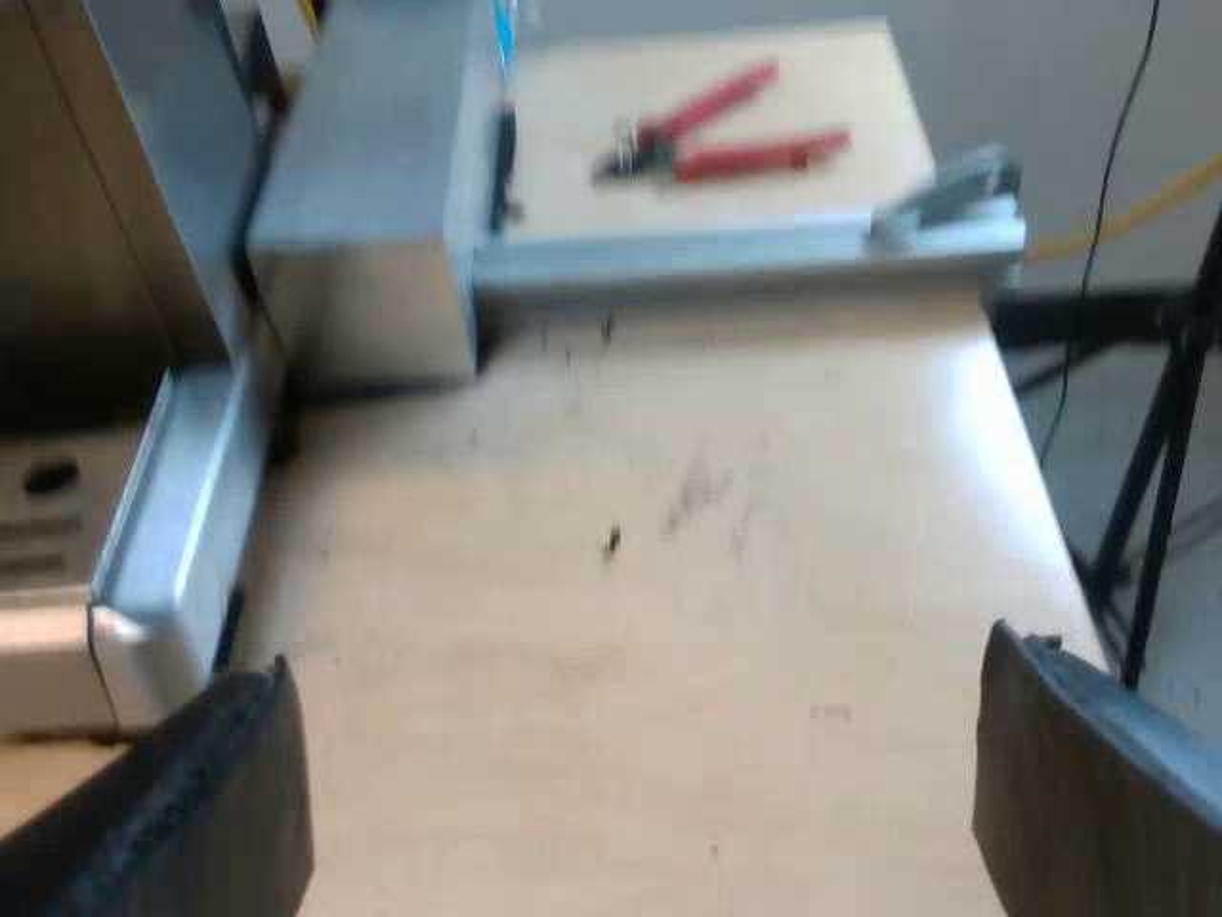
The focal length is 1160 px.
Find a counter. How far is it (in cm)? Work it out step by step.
Pixel: (650, 574)
Opposite edges: (249, 604), (1083, 604)
Size in pixels = 1083 - 249 = 834 px
Actual size ≈ 30.0 cm
Distance from the camera = focal length * actual size / size in pixels = 1160 * 30.0 / 834 = 41.7 cm
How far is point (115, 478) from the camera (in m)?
0.410
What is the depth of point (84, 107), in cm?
37.8
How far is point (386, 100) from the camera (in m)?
0.529
